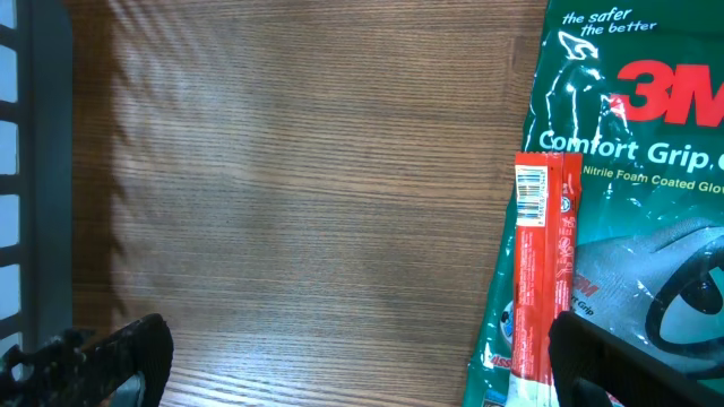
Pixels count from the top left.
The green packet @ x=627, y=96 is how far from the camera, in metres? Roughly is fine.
0.18 metres.
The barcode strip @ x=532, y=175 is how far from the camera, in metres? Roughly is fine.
0.19 metres.
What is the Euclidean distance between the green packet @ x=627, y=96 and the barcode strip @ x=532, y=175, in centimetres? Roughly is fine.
6 centimetres.
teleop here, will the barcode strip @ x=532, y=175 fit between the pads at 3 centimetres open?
Yes.
